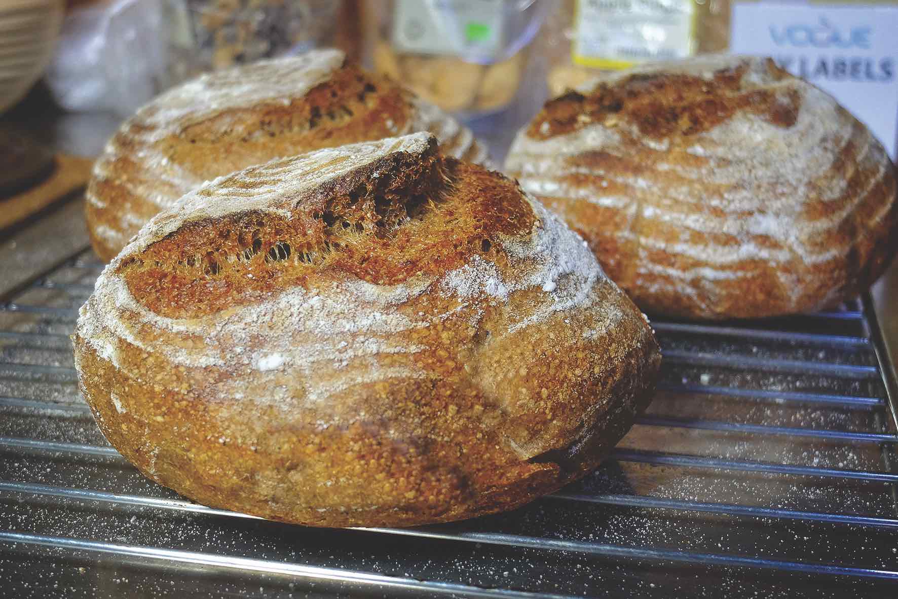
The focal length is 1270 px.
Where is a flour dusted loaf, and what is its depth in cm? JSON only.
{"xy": [361, 345], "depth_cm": 48.6}
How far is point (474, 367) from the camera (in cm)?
49.4
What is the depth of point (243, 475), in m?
0.49
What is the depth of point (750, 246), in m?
0.64
